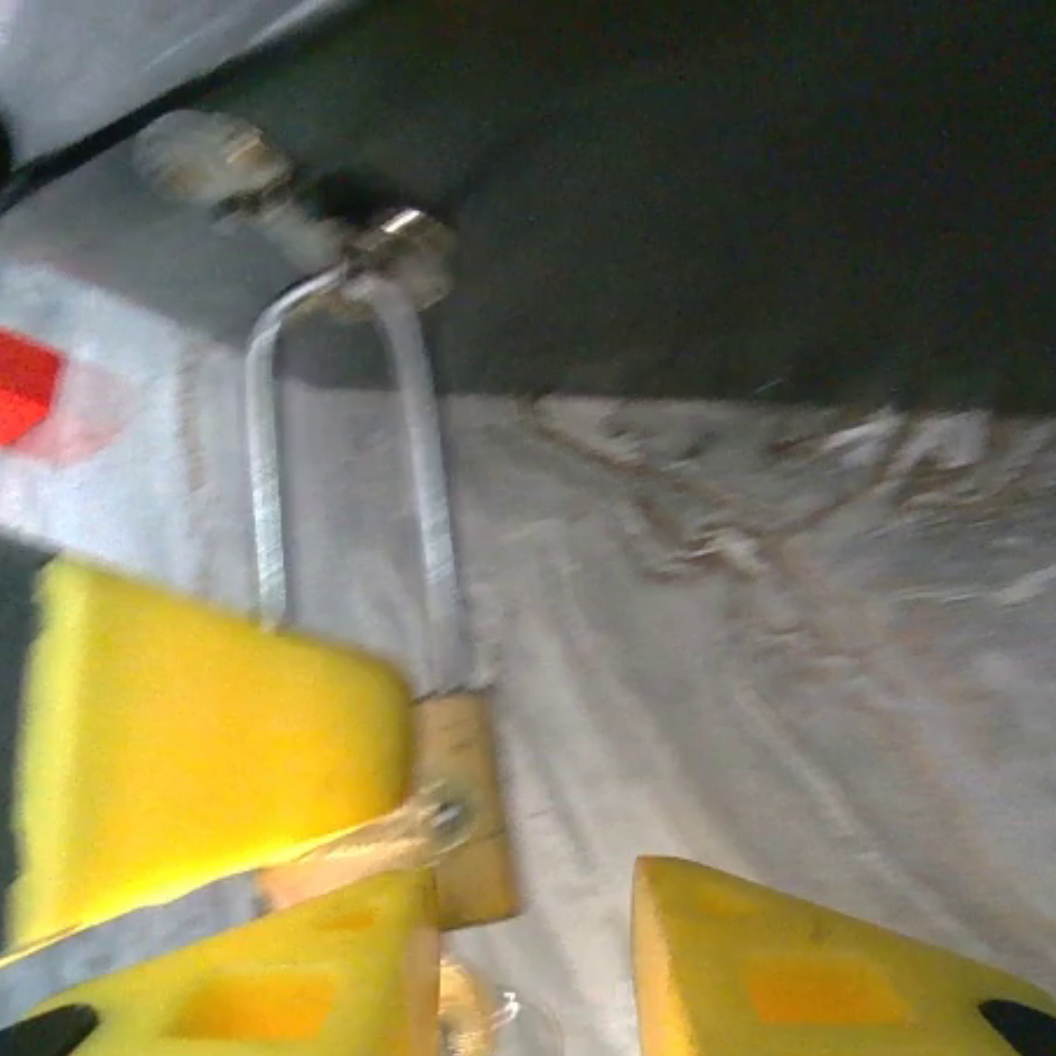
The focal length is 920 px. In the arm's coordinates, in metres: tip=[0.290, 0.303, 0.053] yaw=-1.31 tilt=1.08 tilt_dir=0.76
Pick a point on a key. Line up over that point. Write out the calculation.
Key: pixel (485, 1040)
Spot straight below the gripper: (729, 924)
Offset right in the picture ≈ -0.045 m
Offset up in the picture ≈ -0.014 m
Picture right, in the arm's axes = (cos(yaw), sin(yaw)) = (cos(-1.31), sin(-1.31)) = (0.258, -0.966)
Picture up, in the arm's axes = (-sin(yaw), cos(yaw)) = (0.966, 0.258)
Move = offset right × picture right + offset up × picture up = -0.045 × (0.258, -0.966) + (-0.014) × (0.966, 0.258) = (-0.025, 0.040) m
New position = tip + move = (0.290, 0.303) + (-0.025, 0.040) = (0.265, 0.343) m
Length of the move = √((-0.025)² + 0.040²) = 0.047 m
Lined up before the move (within 0.02 m)? 0.047 ≥ 0.02, so no
